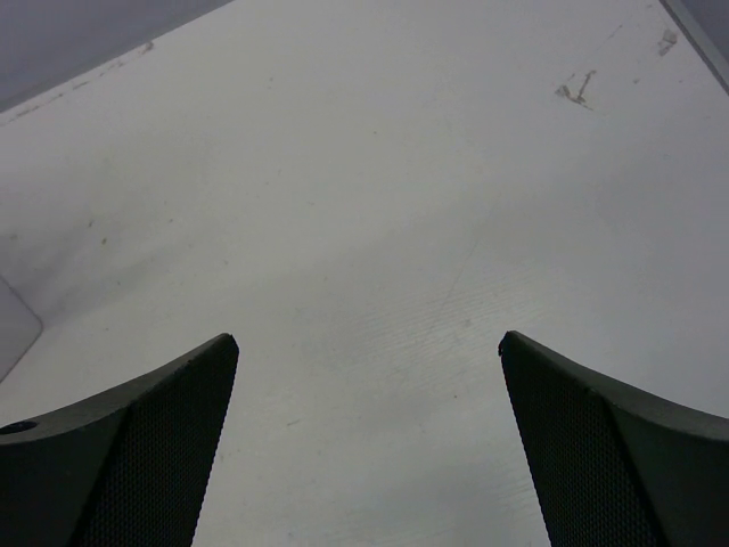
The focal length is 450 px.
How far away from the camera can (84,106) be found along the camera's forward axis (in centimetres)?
46.8

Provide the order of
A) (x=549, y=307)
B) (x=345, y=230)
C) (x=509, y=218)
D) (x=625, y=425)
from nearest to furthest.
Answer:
(x=625, y=425) < (x=549, y=307) < (x=509, y=218) < (x=345, y=230)

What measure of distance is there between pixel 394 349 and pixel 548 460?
0.751ft

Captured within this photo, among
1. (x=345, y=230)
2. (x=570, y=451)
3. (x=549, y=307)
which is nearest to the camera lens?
(x=570, y=451)

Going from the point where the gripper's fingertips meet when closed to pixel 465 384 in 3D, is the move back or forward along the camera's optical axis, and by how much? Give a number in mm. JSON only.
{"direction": "forward", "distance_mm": 172}

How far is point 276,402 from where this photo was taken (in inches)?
13.63

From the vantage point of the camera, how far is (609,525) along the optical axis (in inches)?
3.26

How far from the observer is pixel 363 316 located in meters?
0.349

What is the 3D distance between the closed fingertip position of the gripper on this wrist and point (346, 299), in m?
0.207

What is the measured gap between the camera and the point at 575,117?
35.5 cm

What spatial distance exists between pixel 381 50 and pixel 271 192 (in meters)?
0.165

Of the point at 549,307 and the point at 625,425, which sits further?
the point at 549,307

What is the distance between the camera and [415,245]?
1.166ft

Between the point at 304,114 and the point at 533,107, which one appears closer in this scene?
the point at 533,107

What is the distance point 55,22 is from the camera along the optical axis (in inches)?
18.19

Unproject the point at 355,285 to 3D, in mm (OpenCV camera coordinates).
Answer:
(-14, 4, 357)

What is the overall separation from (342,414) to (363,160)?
0.687ft

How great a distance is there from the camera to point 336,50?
0.419 m

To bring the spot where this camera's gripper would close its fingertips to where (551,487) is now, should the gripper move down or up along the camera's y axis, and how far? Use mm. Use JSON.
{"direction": "down", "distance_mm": 33}

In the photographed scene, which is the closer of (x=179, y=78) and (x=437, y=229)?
(x=437, y=229)

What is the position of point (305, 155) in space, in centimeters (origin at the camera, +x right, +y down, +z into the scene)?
(-6.0, -11.1, 39.7)

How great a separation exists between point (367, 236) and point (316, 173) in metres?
0.076

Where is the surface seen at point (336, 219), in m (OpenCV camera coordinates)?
(-0.031, -0.051, 0.375)

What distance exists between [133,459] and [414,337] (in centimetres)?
26.4

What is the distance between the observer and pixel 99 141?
0.451 m

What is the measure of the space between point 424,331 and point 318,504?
14.7 cm

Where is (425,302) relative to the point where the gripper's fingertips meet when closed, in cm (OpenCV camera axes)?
(4.1, -0.1, 19.3)
